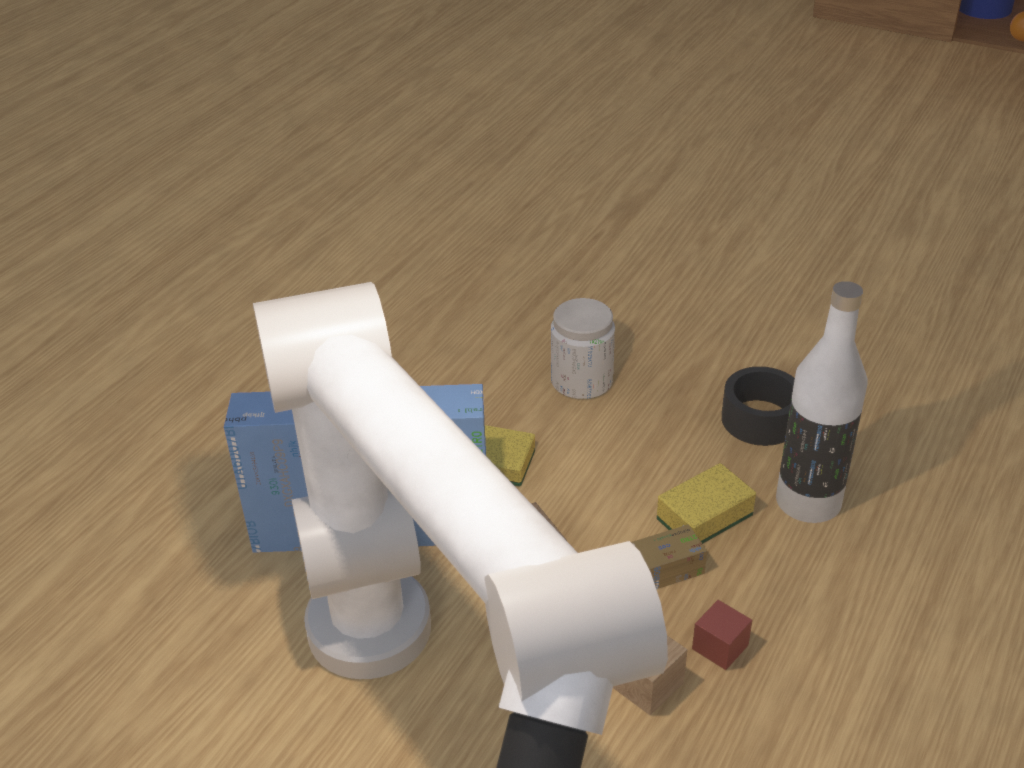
Depth-wise, which is further back, the cube located at (721, 634) or the jar located at (582, 348)?
The jar.

Depth-wise, which is further back, pixel (485, 396) or the sponge located at (707, 503)?
Pixel (485, 396).

Depth-wise, which is further back, pixel (256, 385) or pixel (647, 544)?
Pixel (256, 385).

Could you work out the distance between the jar located at (582, 348) and pixel (647, 544)? A rough figure will do. Say it as you would aloud.
One foot.

camera to pixel (274, 421) distance pls
A rough figure will do. Say it as you would aloud.
Four feet.

Report the depth value at pixel (247, 484). A rough figure will do. Say it as you would aloud.
Four feet.

How far into the scene is pixel (879, 553), counting from the camera? A rough figure will do. Say it as you would aloud.
Four feet.

